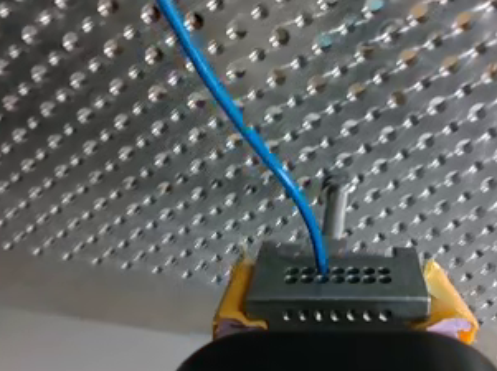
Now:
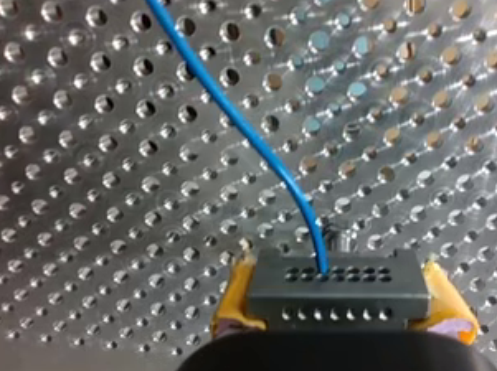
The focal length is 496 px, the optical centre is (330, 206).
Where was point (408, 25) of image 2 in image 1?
out of view
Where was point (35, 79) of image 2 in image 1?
[44, 21]
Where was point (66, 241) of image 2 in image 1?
[82, 173]
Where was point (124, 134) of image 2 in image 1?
[133, 79]
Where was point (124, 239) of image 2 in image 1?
[136, 176]
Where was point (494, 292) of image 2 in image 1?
[482, 246]
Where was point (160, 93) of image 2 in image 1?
[168, 41]
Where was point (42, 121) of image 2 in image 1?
[53, 61]
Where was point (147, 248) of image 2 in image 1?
[158, 185]
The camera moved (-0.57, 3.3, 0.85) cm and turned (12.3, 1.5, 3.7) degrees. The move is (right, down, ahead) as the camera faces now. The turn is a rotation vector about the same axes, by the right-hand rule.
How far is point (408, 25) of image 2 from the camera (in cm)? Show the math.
In image 1: out of view, so can't triangulate
Depth ≈ 22.3 cm
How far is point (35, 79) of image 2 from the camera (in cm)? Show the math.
In image 1: (44, 21)
Lens distortion: small
With the camera's turn undone = (44, 21) rotated by (-12.3, -1.5, -3.7) degrees = (34, 151)
Shift in y = 151 - 79 = 72 px
Pixels from centre = 151 - 206 = -55 px
Depth = (focal length · move down - pixels from centre · move ahead) / shift = (496 · 3.3 - (-55) · 0.85) / 72 = (1636.8 - (-46.75)) / 72 = 1683.55 / 72 = 23.4 cm
